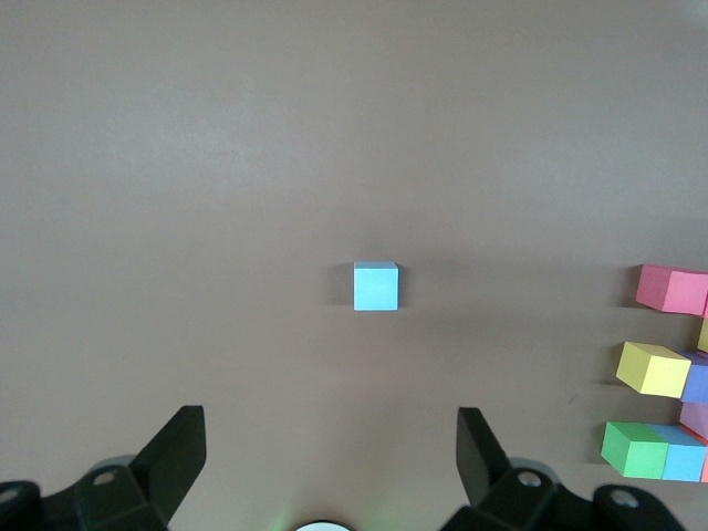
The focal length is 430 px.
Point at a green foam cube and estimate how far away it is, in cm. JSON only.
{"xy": [633, 447], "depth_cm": 64.1}
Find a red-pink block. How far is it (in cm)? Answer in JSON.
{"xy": [672, 290], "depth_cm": 60.9}
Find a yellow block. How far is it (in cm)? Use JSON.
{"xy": [653, 370], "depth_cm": 62.2}
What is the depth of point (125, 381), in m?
0.666
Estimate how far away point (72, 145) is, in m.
0.604
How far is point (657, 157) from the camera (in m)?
0.630
